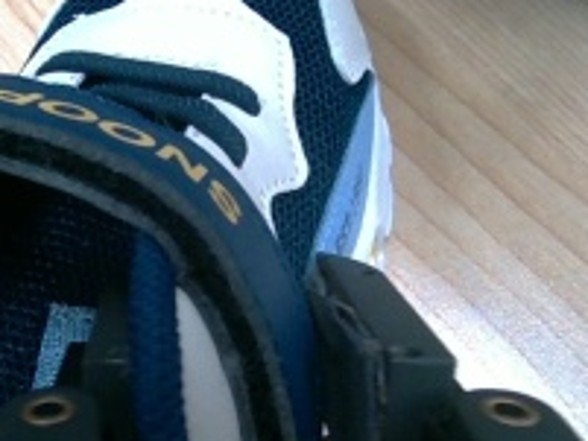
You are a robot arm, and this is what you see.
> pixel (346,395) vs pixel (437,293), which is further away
pixel (437,293)
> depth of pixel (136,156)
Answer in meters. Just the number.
0.067
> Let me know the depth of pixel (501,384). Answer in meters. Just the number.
0.152
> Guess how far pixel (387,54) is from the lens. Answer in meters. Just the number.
0.187
